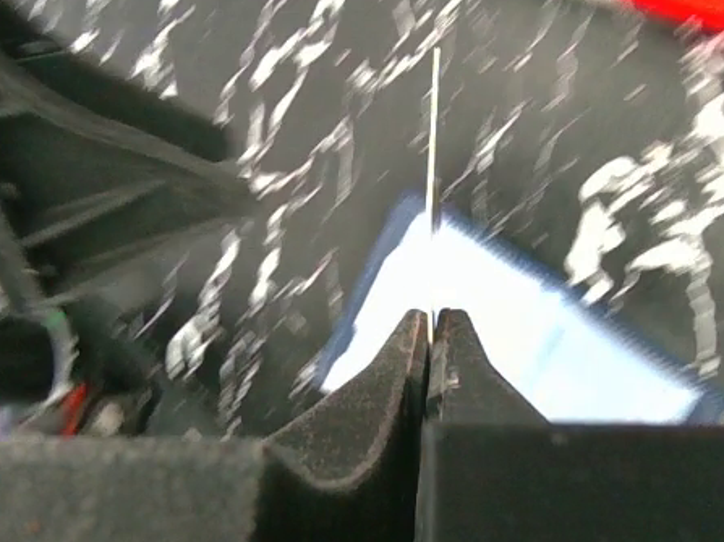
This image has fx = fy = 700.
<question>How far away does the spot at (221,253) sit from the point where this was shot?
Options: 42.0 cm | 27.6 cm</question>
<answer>42.0 cm</answer>
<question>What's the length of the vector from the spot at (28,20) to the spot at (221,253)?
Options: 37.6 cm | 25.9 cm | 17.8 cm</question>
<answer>17.8 cm</answer>
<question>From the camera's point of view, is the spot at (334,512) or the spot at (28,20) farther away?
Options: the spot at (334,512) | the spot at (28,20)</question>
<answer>the spot at (28,20)</answer>
